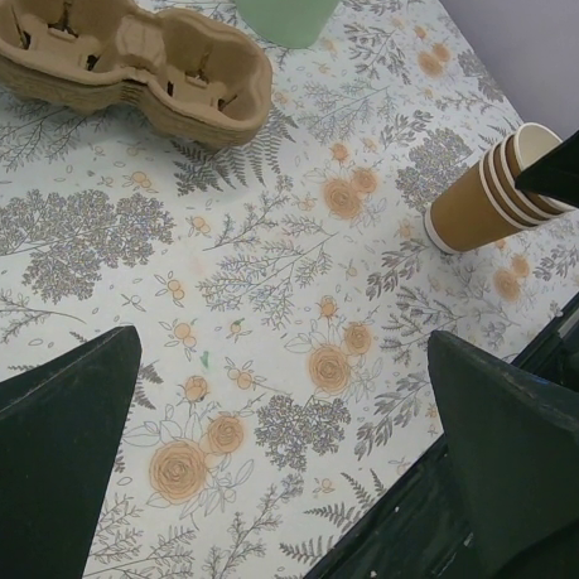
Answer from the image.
The off-center distance of the tan cup seen at 466,218 from the gripper centerline is 17 centimetres right.
Looking down the gripper's axis, the fingertips are behind the tan cup seen at 466,218 by 27 centimetres.
